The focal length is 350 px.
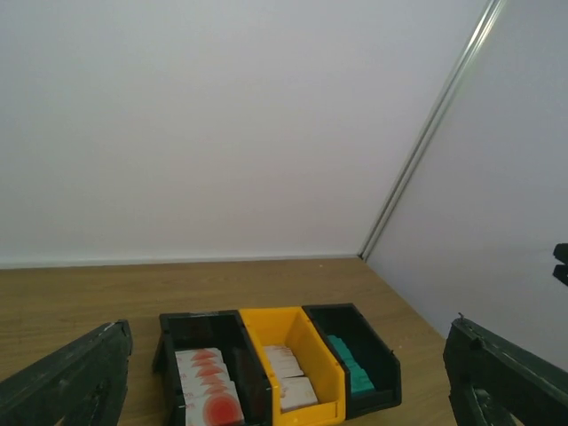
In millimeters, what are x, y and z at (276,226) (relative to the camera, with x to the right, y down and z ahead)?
(-15, 24, 844)

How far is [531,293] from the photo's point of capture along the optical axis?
28.36 inches

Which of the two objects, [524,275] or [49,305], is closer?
[49,305]

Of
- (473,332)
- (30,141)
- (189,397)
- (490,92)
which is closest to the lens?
(473,332)

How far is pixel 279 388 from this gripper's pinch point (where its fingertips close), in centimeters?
39.3

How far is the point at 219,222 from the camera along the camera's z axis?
2.468ft

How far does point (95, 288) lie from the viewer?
580 mm

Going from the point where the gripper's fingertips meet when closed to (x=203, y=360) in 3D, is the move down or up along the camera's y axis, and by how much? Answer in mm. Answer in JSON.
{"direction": "down", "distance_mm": 179}

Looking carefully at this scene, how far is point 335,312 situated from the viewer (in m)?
0.64

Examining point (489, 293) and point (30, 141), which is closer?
point (30, 141)

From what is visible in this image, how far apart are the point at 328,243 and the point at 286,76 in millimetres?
491

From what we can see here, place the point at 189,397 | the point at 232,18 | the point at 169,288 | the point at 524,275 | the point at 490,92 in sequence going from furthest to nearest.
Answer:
the point at 490,92 > the point at 524,275 > the point at 169,288 > the point at 232,18 > the point at 189,397

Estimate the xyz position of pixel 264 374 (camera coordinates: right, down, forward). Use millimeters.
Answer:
(-23, 205, 452)

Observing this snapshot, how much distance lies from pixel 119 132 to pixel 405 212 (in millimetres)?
752

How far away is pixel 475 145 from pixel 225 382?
0.76 meters

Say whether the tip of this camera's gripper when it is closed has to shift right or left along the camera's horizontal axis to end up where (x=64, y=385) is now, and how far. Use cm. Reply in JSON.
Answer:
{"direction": "left", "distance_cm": 4.5}

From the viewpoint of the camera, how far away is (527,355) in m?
0.07

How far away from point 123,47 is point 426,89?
0.68 metres

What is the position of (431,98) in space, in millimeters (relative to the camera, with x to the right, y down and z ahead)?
(376, -300, 873)

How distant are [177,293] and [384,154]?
60.7 centimetres

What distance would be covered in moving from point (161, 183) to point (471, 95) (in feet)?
2.45

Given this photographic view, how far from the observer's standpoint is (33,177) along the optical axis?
1.740ft

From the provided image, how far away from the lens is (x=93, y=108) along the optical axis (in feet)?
1.71

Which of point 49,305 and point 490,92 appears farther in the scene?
point 490,92

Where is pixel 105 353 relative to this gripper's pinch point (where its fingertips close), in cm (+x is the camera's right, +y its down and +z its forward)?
(-4.4, -0.1, -1.2)

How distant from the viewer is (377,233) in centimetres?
104.7

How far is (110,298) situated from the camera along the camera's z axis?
0.57m
